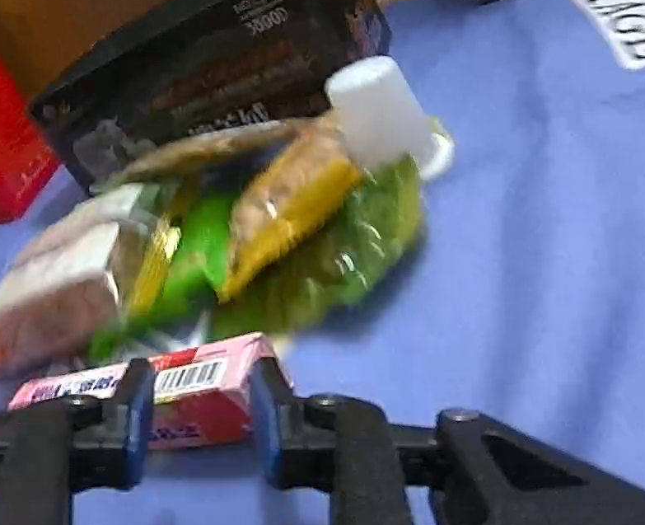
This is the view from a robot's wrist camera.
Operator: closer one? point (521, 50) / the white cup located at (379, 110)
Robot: The white cup located at (379, 110)
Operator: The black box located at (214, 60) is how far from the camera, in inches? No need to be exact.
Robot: 11 inches
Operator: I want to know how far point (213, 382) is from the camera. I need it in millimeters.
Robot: 152 millimeters
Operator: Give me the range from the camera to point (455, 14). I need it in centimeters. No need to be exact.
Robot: 33 centimeters
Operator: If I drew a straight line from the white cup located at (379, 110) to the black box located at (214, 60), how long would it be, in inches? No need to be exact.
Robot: 5 inches
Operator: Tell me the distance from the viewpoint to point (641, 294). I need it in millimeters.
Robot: 138 millimeters
